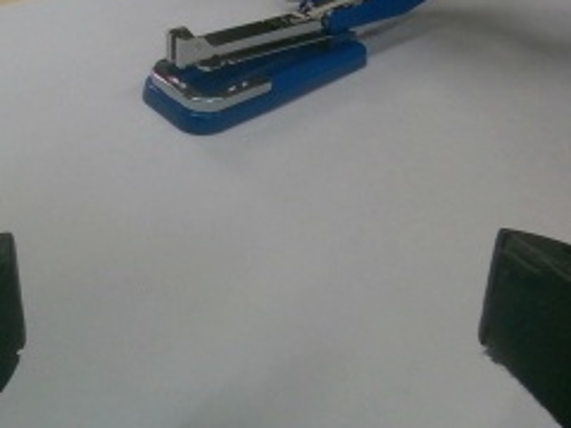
- Tell me how far into the scene the spot at pixel [358, 341] sits, measured from the camera. Tell me briefly.
- I'd say 17.7 cm.
- The stapler at [255, 63]: less than 10 cm from camera? True or false?
- false
- Report the depth value at the spot at pixel [220, 139]. Tell me briefly.
- I'd estimate 25.3 cm.
- does the camera sit more than 10 cm from the spot at pixel [215, 322]
True or false?
- true
- For this image, determine the depth of the spot at pixel [193, 82]. Tell me briefly.
- About 25.4 cm.
- The spot at pixel [229, 58] or the spot at pixel [29, 393], farther from camera? Tell me briefly.
- The spot at pixel [229, 58] is further.
- From the spot at pixel [29, 393], how far is the stapler at [255, 63]? Tell me briefly.
- 19.4 cm or so.
